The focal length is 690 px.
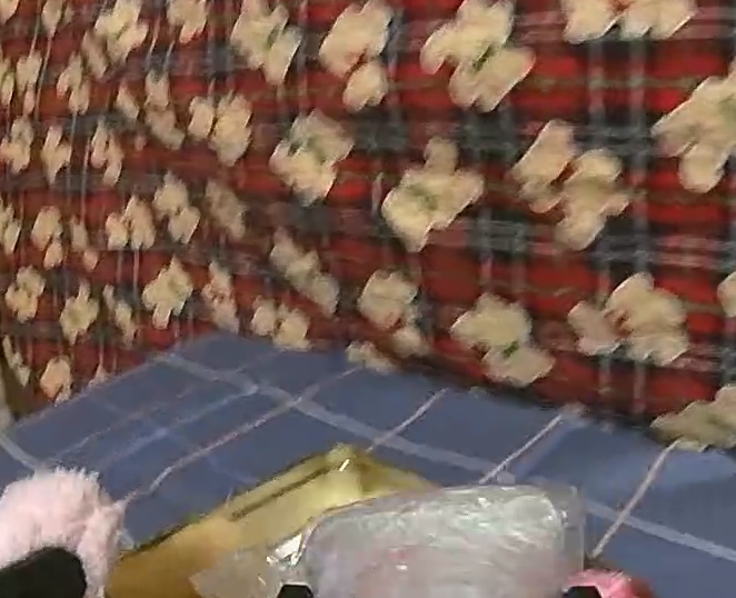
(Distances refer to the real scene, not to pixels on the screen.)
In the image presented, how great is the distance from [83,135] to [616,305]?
0.657m

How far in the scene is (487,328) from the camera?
1.601 feet

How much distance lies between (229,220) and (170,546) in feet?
1.349

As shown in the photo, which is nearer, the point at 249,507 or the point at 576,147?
the point at 249,507

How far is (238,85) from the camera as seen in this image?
0.552m

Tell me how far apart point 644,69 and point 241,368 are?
41.2cm

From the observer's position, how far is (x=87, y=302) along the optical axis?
0.853m

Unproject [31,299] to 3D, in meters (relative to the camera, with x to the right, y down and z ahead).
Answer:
(-0.482, -0.017, 0.901)

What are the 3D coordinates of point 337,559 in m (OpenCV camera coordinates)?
(-0.006, 0.045, 0.112)

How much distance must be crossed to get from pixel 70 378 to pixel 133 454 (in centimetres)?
50.6

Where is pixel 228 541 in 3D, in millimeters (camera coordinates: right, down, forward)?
(-61, 102, 275)

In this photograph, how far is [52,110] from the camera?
79.4 centimetres

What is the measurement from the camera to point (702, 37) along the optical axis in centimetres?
32.8

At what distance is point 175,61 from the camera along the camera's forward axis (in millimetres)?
591

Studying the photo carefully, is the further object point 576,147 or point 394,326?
point 394,326

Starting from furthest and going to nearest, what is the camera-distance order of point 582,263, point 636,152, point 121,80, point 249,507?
point 121,80 → point 582,263 → point 636,152 → point 249,507

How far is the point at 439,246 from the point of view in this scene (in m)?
0.483

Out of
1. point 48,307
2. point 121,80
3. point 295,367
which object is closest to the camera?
point 295,367

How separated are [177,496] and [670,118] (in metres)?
0.378

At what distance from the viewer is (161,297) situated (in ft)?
2.532

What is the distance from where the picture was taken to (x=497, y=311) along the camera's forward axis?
1.561ft

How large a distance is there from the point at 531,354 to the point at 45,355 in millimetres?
733

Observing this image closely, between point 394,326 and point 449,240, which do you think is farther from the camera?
point 394,326
